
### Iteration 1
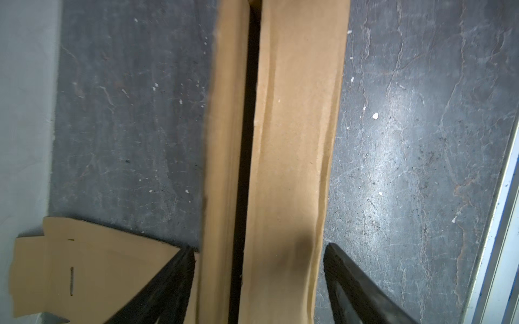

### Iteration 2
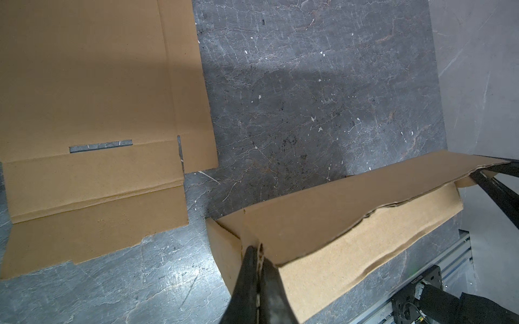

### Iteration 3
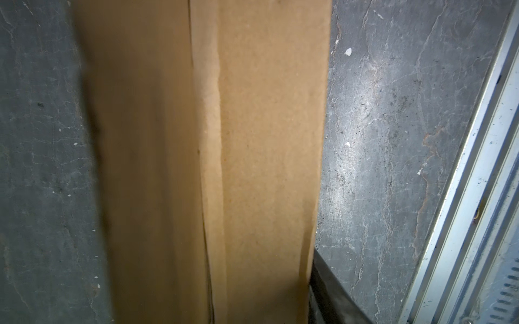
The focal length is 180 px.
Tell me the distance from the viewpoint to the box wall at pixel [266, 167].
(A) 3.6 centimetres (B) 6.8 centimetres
B
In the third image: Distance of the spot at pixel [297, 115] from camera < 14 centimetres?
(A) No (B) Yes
B
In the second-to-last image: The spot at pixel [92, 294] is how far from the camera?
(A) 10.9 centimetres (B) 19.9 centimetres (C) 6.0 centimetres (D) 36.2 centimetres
B
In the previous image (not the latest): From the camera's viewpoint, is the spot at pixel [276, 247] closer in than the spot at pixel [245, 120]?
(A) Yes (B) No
A
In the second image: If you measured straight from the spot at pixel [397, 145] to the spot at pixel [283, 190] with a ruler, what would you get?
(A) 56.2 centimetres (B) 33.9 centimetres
B
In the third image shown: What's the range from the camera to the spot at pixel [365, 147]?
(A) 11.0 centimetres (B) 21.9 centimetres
B
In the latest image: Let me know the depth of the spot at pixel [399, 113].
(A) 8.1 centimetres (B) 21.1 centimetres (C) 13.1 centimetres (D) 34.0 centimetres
B
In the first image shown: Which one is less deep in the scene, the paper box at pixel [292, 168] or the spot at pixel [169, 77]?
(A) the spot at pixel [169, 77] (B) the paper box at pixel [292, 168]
B
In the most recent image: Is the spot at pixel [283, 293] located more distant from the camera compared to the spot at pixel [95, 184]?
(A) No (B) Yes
A
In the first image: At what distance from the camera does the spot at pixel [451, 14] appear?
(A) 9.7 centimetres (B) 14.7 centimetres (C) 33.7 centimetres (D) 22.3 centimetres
D
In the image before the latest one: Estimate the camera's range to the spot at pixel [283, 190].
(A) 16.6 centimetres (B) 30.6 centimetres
B
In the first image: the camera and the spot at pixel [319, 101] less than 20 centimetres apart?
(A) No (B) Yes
B
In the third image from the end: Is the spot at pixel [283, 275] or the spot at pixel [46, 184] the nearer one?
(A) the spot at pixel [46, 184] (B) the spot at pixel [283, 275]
B
